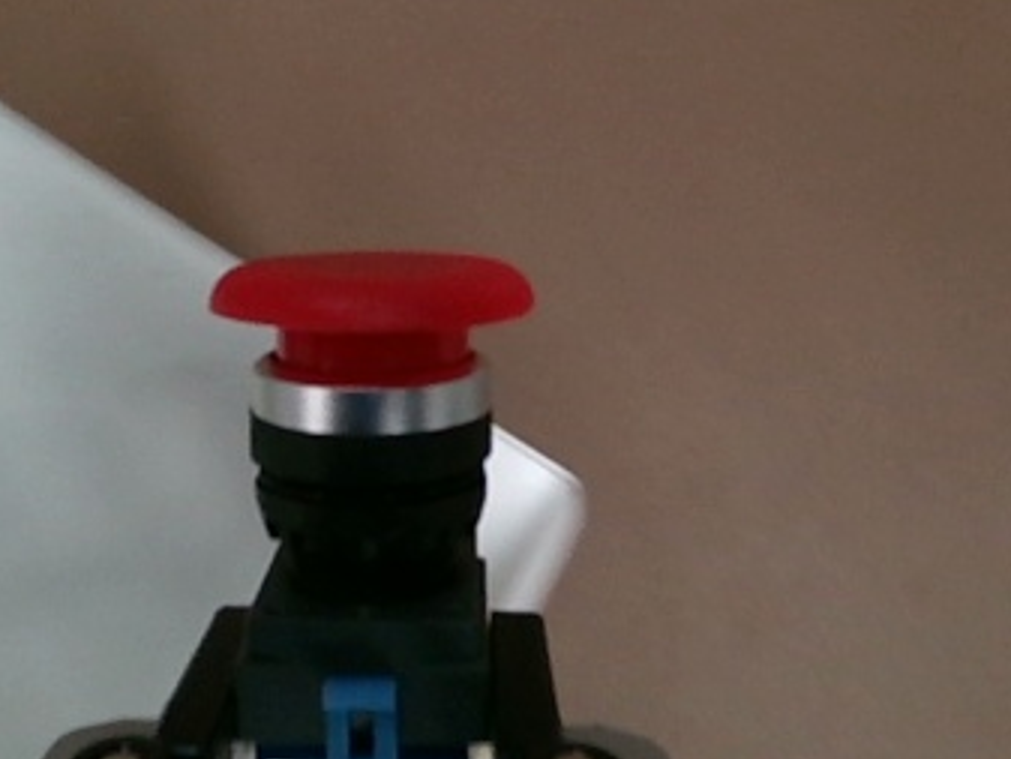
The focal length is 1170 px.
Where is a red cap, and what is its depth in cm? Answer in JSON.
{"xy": [370, 316], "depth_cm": 13.0}
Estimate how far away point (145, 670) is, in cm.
31.7
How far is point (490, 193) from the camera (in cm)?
47.4
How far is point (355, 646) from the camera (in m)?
0.126
